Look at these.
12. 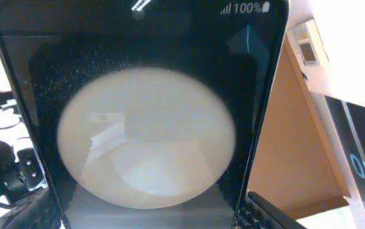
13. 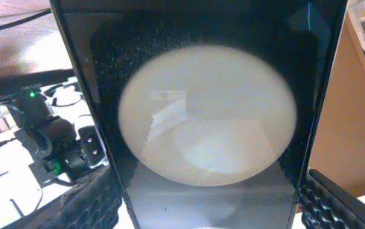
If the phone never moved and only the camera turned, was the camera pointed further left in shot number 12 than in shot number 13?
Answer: no
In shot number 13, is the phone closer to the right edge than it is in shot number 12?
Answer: yes
